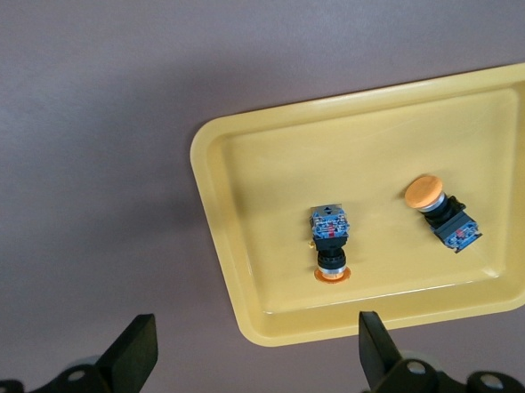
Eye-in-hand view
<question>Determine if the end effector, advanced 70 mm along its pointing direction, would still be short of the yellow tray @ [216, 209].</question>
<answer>Yes</answer>
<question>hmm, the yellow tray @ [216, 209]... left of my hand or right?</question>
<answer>Left</answer>
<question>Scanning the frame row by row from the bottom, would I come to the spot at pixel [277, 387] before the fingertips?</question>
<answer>Yes</answer>
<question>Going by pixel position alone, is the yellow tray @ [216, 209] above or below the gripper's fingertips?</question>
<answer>Above</answer>
